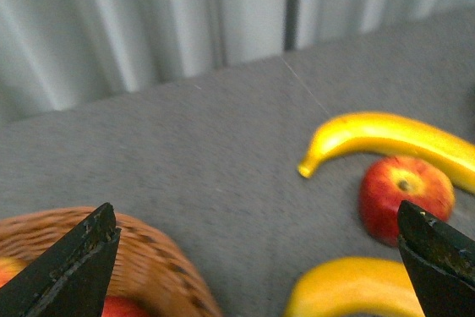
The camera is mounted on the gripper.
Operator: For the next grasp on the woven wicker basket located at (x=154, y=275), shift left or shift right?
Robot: Left, no doubt.
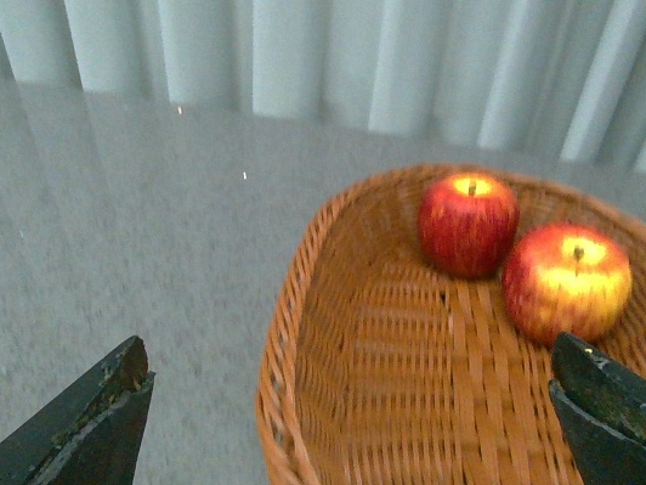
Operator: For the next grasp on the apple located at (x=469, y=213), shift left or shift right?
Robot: Right, no doubt.
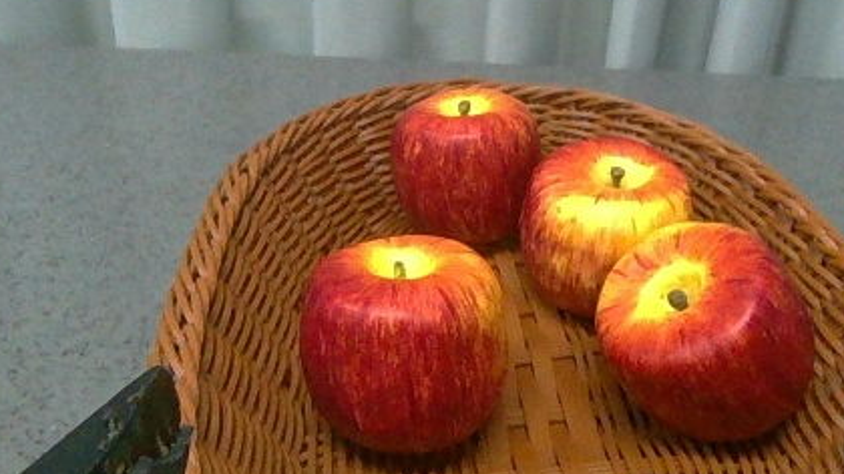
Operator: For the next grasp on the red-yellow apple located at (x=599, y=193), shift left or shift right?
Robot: Right, no doubt.
